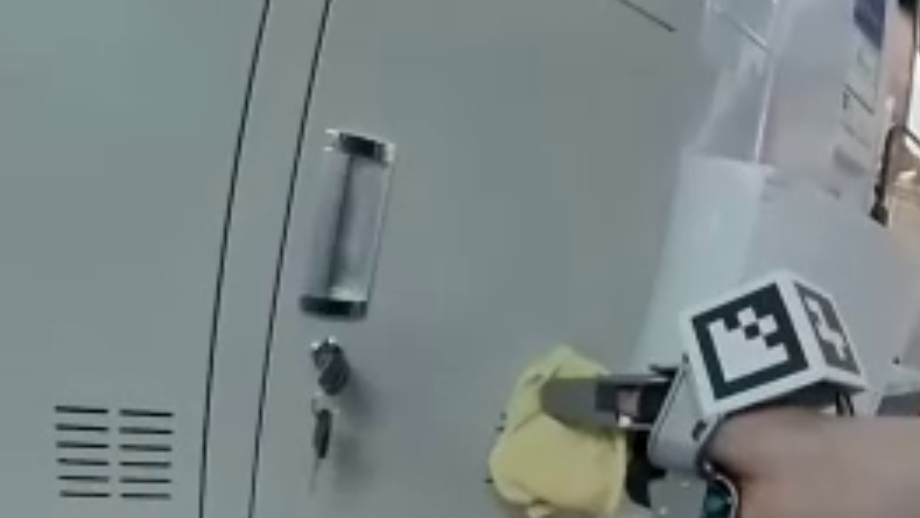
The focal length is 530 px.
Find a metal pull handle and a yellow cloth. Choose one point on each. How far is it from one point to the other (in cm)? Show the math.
Metal pull handle: pixel (355, 166), depth: about 29.4 cm
Yellow cloth: pixel (550, 470), depth: about 35.6 cm
Difference in the image plane: about 23.3 cm
Depth difference = 35.6 - 29.4 = 6.2 cm
Straight-line distance = sqrt(difference in the image plane^2 + depth difference^2) = sqrt(23.3^2 + 6.2^2) = 24.1 cm
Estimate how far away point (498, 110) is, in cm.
32.4
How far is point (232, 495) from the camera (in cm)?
31.1
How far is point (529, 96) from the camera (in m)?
0.330
